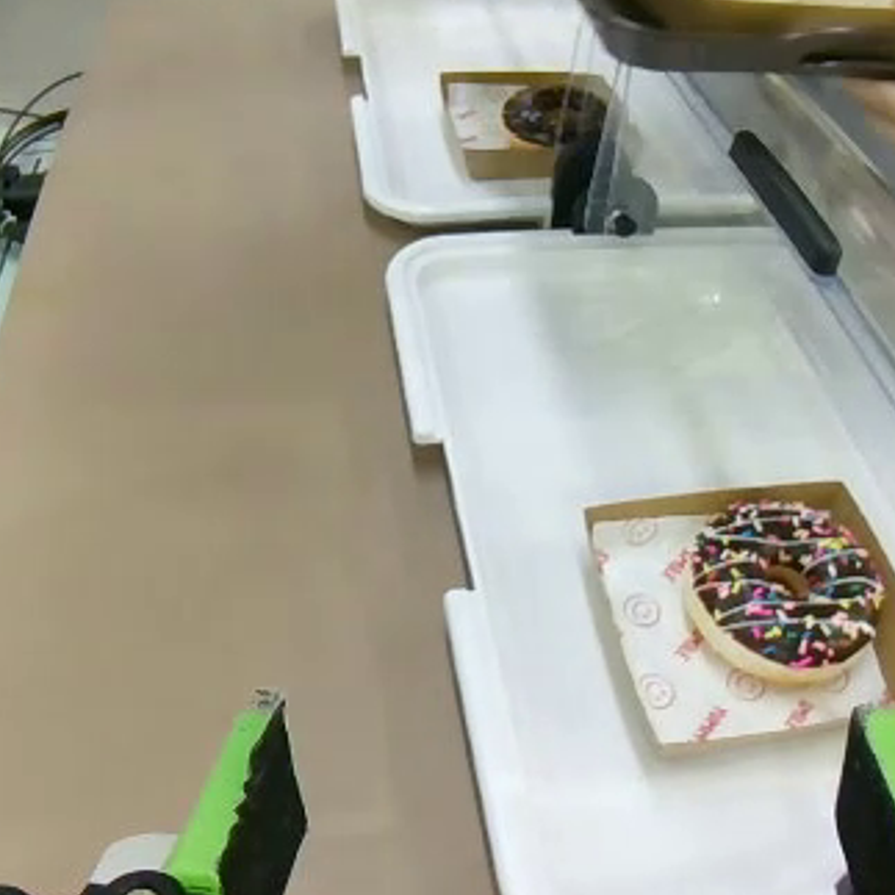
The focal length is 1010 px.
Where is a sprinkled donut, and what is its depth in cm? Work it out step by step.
Pixel: (791, 594)
Edges: (712, 520), (853, 661)
Apparent span = √((853 − 712)² + (661 − 520)²) = 199 px
Real span ≈ 9.3 cm
Distance from the camera = focal length × real span / apparent span = 1010 × 9.3 / 199 = 47.2 cm
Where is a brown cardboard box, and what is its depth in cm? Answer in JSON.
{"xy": [782, 18], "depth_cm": 43.1}
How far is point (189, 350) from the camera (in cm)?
58.7
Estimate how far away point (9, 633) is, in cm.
43.8
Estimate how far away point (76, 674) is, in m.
0.43
